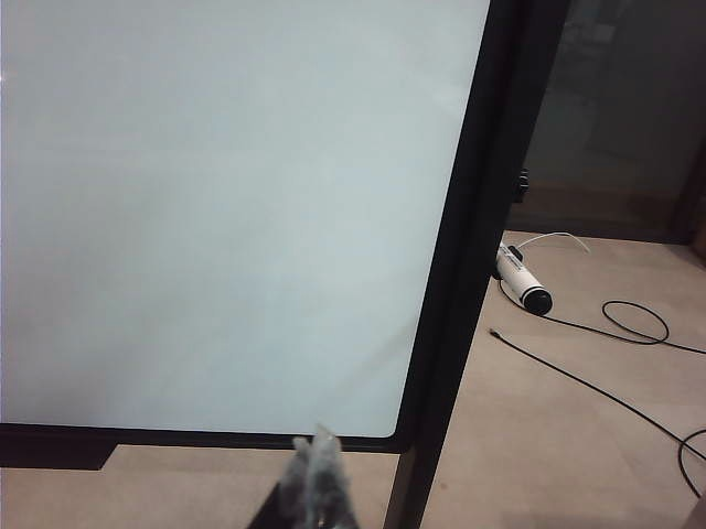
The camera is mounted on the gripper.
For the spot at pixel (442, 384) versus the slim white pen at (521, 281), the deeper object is the spot at pixel (442, 384).
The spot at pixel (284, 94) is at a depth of 27.3 centimetres.
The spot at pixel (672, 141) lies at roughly 232.9 centimetres from the camera.
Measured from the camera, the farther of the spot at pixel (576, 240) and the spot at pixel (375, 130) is the spot at pixel (576, 240).
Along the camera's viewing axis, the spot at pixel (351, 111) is 27.9 centimetres out.
